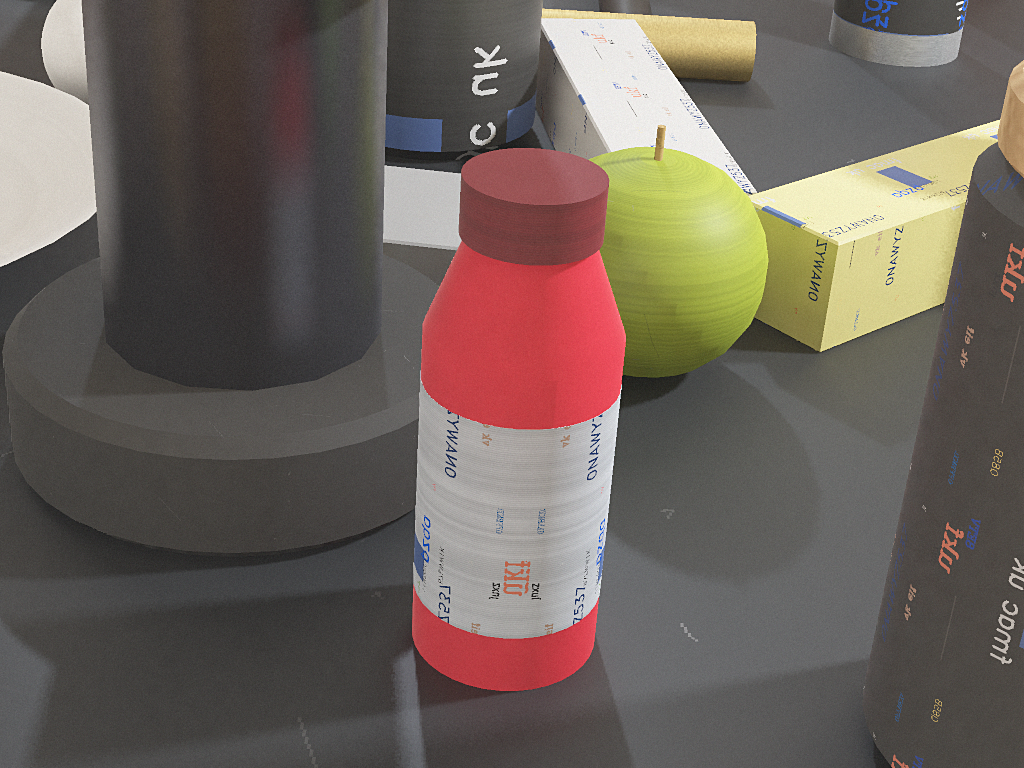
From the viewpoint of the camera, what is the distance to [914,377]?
1.670ft

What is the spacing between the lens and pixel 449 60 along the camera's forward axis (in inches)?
24.28

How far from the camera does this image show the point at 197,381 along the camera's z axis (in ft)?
1.338

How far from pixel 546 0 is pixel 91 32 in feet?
1.605

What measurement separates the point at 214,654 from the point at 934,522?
6.45 inches

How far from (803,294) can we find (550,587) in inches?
7.70

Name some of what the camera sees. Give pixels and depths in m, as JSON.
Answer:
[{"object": "bottle", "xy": [517, 426], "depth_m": 0.334}]

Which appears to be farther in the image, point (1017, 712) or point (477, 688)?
point (477, 688)

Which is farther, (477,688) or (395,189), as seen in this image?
(395,189)

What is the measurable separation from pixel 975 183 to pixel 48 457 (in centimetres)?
23.4

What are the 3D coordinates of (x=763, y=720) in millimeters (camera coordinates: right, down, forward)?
(56, 75, 364)

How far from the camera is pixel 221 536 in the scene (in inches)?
15.68

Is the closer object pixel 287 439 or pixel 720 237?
pixel 287 439

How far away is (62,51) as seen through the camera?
0.624 meters

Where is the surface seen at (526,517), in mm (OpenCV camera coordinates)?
(3, 28, 345)

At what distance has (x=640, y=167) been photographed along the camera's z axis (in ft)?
1.547

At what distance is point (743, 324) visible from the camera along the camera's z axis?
0.480 m

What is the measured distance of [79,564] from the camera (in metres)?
0.400
